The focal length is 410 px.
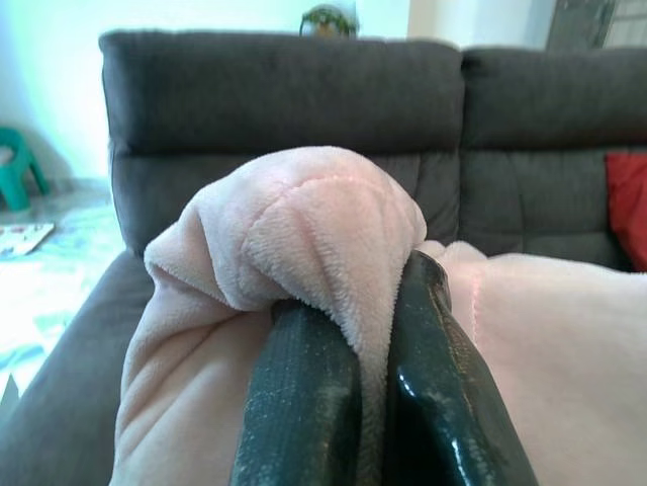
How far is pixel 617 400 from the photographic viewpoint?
3.42 inches

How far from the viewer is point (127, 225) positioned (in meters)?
0.770

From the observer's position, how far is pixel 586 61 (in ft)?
2.848

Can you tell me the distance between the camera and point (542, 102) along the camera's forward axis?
2.839ft

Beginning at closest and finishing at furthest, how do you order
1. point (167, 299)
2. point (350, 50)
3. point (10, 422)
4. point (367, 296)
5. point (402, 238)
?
point (367, 296) < point (402, 238) < point (167, 299) < point (10, 422) < point (350, 50)

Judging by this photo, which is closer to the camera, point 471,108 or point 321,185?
point 321,185

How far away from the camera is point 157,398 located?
0.351 feet

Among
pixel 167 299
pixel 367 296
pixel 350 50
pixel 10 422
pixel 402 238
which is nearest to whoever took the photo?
pixel 367 296

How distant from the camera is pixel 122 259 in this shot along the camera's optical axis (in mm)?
778

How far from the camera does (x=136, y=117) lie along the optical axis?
0.761 meters

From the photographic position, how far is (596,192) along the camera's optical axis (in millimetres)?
930

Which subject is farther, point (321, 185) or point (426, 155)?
point (426, 155)

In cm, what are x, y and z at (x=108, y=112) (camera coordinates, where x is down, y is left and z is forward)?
(-24.4, 41.8, 77.9)

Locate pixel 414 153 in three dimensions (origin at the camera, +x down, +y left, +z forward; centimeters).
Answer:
(-18.5, -18.3, 86.9)

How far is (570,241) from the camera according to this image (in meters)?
0.926

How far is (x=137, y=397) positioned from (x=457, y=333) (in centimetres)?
8.8

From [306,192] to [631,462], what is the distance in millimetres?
82

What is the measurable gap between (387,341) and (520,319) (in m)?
0.053

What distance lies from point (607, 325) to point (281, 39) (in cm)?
81.6

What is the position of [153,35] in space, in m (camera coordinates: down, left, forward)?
(-0.386, 0.330, 0.771)

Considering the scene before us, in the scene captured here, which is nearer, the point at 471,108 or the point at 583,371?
the point at 583,371

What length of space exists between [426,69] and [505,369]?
0.841 metres

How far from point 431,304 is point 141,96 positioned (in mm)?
828
